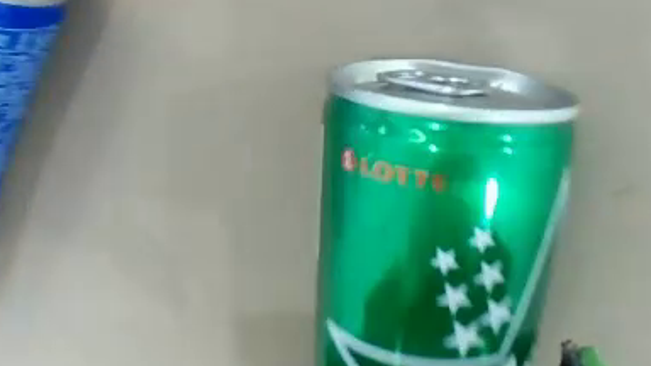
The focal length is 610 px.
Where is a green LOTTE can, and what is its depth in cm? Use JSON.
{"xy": [443, 334], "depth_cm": 11.3}
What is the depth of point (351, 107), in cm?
10.8
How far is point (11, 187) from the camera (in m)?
0.173
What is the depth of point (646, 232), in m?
0.152
